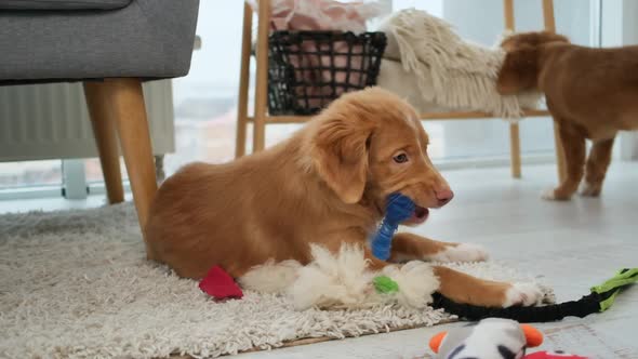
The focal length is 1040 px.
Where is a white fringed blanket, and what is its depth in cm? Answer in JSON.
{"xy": [444, 67], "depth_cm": 274.0}
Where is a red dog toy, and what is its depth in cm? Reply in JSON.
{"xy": [220, 284], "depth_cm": 165.0}
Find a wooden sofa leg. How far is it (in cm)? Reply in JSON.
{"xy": [133, 140], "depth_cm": 189.4}
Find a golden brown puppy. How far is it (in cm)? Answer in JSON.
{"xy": [315, 201], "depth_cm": 167.4}
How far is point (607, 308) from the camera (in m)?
1.564
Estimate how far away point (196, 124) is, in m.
3.512
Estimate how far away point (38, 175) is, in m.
3.291
